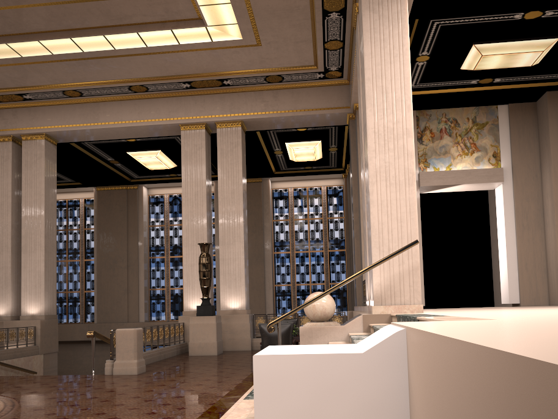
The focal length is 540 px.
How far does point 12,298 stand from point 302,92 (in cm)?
1010

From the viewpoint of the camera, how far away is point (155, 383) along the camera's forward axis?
804 cm

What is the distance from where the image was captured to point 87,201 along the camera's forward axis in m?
23.3

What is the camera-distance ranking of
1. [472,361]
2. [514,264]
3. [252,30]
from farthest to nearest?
1. [514,264]
2. [252,30]
3. [472,361]

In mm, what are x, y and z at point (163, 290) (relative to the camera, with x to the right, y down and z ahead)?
(-4857, 3359, 22293)

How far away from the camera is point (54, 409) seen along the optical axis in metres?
5.99

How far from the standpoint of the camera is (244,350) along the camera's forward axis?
46.0ft

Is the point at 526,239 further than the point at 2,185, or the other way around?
the point at 2,185

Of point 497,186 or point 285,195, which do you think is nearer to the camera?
point 497,186

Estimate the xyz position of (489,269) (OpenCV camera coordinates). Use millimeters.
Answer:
(8285, 2378, 21206)

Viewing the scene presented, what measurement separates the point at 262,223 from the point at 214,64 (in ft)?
28.6

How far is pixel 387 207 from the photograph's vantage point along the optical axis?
8175 mm

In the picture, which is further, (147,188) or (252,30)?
(147,188)

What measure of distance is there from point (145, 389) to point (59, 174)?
51.6 feet

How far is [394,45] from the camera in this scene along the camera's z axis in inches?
339

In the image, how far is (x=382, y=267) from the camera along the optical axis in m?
8.02

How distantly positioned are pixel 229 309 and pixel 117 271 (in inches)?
358

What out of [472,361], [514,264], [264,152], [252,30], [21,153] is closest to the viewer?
[472,361]

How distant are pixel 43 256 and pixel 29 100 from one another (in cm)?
448

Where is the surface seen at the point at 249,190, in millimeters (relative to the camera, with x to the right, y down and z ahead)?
(-1178, -762, 22017)

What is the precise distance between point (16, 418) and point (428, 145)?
482 inches

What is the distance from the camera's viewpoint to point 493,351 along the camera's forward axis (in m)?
1.45

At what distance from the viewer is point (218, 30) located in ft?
41.2
